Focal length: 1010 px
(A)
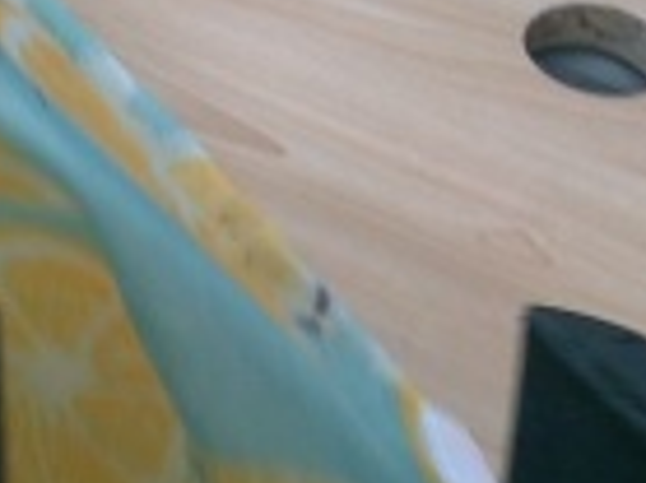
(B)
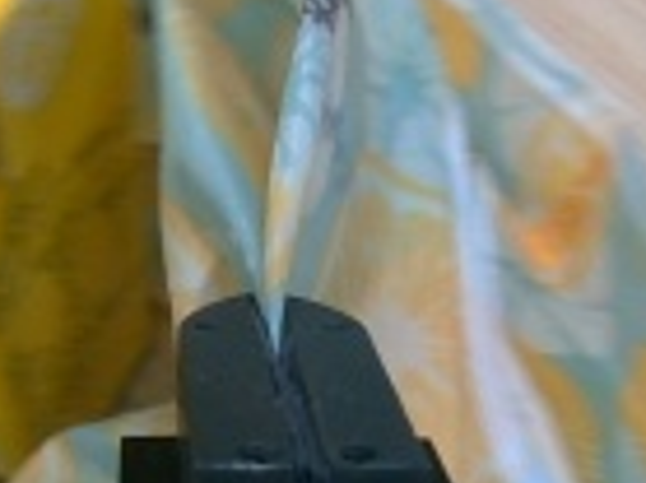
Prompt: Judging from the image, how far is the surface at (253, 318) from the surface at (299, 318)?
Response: Approximately 0.6 centimeters

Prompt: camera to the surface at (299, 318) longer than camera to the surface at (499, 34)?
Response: No

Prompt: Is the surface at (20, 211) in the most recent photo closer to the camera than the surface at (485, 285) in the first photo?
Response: Yes

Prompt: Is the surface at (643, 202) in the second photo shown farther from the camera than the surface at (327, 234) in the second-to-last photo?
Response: No

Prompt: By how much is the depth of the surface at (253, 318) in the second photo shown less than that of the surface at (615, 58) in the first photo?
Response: 25.0 centimeters

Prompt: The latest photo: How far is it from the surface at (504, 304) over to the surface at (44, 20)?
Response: Approximately 11.9 centimeters

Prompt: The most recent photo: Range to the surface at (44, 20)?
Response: Approximately 10.4 centimeters

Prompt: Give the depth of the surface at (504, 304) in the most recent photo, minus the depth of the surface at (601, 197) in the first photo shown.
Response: -11.0 centimeters

